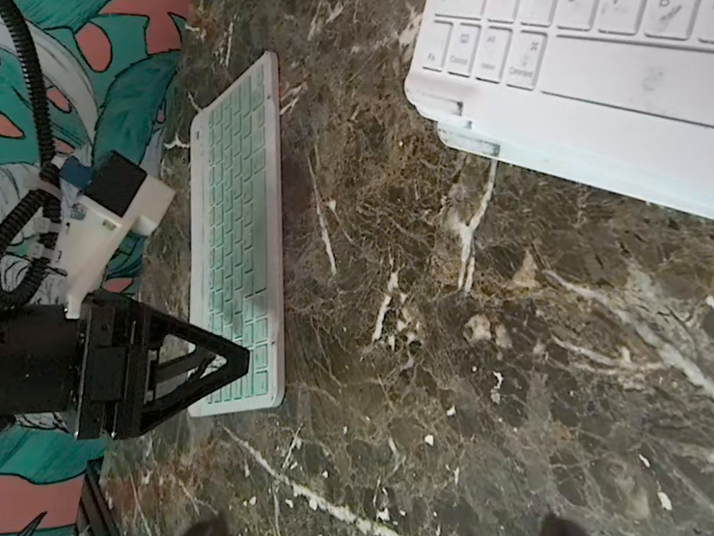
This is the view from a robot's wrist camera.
real distance the point at x=312, y=402 to the point at x=250, y=160:
19 centimeters.
the point at x=312, y=402 camera distance:
41 centimeters.
the point at x=352, y=70 z-depth:
40 centimeters.
the point at x=582, y=318 / the point at x=352, y=70 distance:
21 centimeters.
